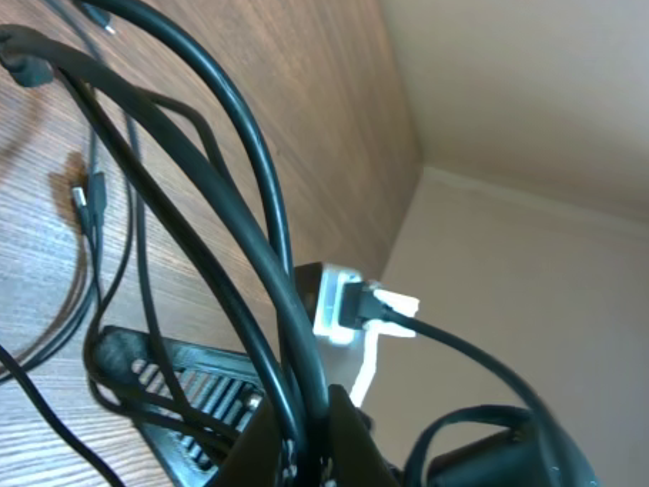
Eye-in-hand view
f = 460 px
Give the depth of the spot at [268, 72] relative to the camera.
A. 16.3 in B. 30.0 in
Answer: A
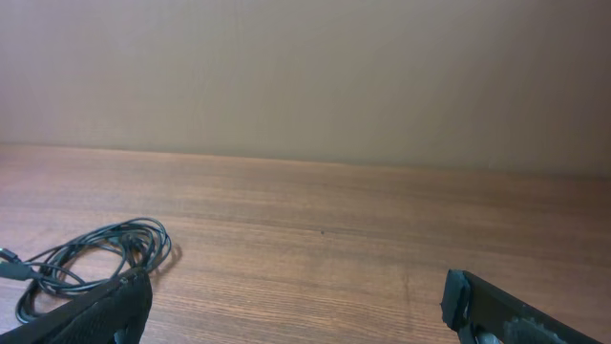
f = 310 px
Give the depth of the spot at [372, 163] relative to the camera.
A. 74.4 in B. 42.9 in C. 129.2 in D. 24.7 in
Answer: D
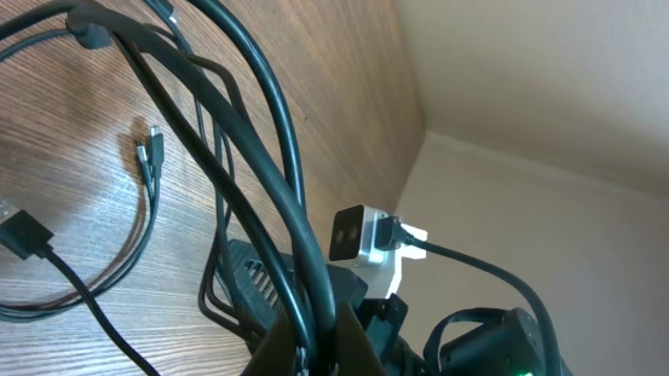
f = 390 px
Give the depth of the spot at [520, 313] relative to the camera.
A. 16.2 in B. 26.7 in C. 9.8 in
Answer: C
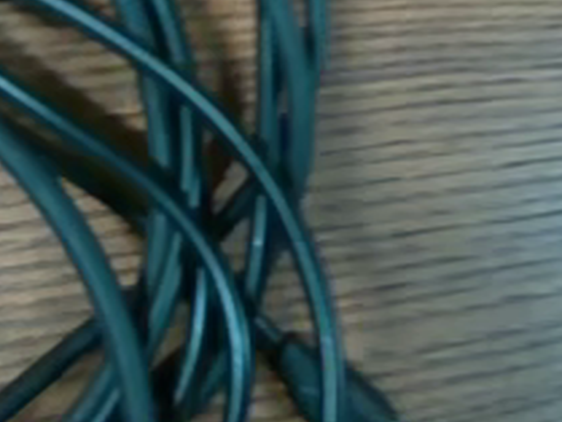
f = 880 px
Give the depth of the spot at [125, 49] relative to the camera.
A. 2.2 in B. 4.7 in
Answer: B
